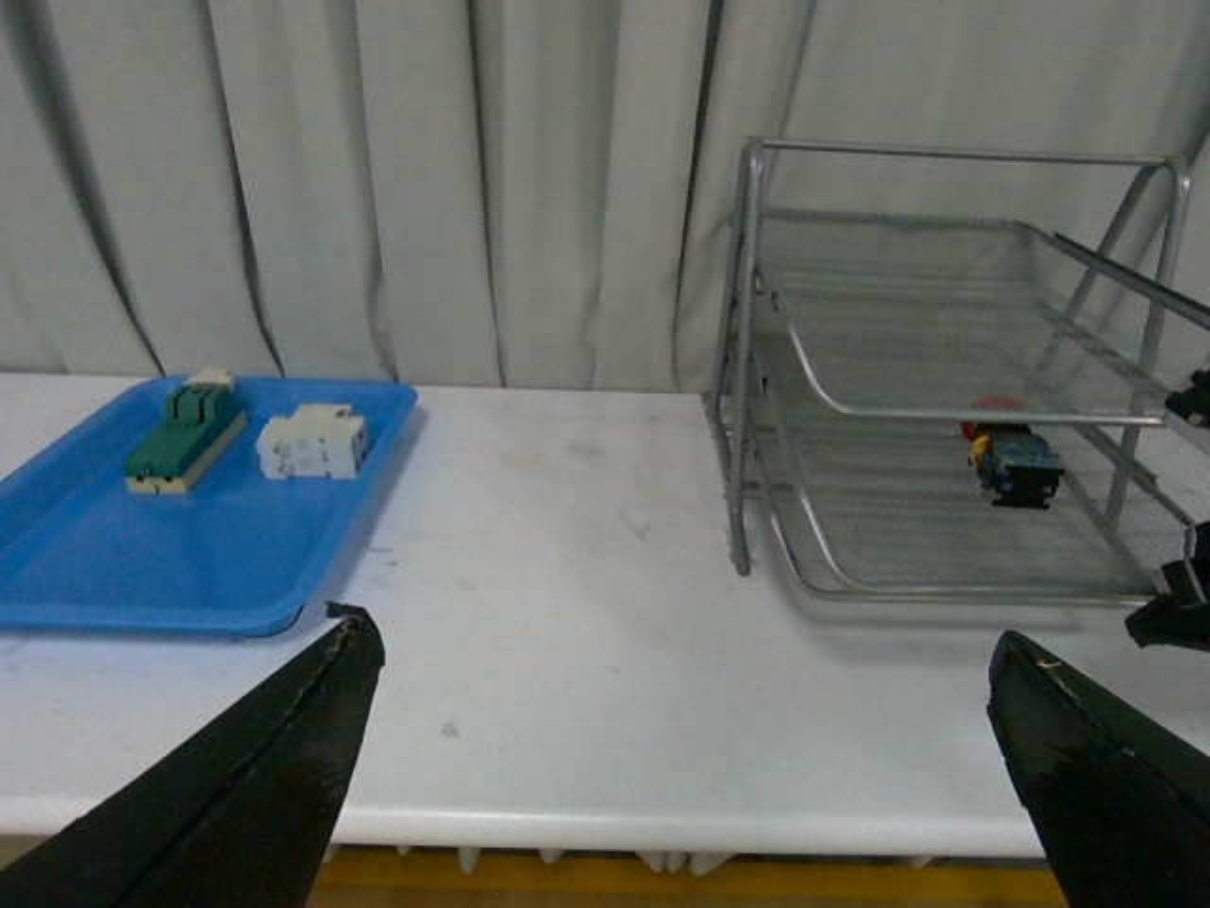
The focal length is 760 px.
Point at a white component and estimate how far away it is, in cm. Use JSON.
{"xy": [311, 441], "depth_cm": 61.1}
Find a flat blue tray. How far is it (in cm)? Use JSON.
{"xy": [114, 551], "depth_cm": 53.6}
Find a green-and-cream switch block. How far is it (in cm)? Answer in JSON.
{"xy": [184, 430], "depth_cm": 64.0}
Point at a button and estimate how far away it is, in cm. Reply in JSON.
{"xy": [1010, 462], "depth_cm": 51.8}
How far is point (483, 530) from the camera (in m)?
0.565
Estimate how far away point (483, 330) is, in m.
0.716
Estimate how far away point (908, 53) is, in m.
0.582
